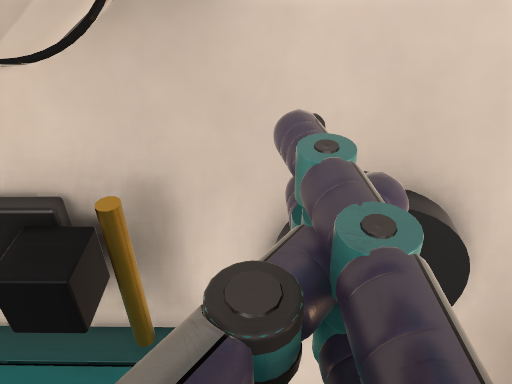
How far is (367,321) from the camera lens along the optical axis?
2.44 inches

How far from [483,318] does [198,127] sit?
0.227 metres

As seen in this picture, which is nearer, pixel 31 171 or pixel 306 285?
pixel 306 285

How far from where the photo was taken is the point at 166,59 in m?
0.198

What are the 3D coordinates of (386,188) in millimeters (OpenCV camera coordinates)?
(30, -1, 101)

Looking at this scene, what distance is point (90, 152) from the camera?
0.228 m

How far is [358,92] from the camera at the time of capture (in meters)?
0.204

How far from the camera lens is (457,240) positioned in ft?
0.758

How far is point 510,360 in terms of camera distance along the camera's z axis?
32.0 centimetres

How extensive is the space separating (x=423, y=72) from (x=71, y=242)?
0.189 metres

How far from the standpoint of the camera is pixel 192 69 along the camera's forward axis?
200mm

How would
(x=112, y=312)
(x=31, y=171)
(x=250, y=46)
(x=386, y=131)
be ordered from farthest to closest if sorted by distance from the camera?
(x=112, y=312) → (x=31, y=171) → (x=386, y=131) → (x=250, y=46)

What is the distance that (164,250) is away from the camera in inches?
10.50

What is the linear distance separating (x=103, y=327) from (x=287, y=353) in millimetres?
271

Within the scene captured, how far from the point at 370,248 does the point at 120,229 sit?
0.159m

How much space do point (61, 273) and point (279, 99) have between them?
0.432ft

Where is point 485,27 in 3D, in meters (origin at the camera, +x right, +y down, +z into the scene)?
(0.096, -0.069, 0.185)

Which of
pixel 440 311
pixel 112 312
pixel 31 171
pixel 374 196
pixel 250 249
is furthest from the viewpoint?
pixel 112 312

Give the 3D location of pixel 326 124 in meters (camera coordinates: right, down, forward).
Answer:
(0.034, -0.033, 0.214)

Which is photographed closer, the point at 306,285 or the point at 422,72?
the point at 306,285

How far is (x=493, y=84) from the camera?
200mm

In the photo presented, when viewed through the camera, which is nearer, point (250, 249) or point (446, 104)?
point (446, 104)
